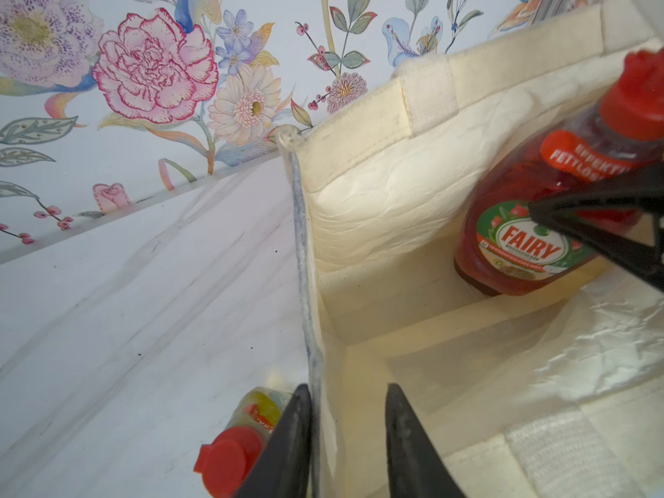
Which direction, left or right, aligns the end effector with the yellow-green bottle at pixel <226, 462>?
left
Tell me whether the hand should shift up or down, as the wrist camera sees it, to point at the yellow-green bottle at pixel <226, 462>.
The answer is down.
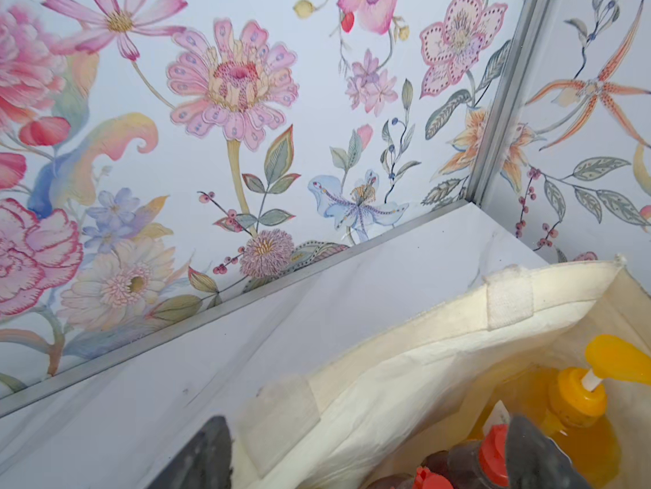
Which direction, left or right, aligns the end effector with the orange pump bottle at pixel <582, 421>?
right
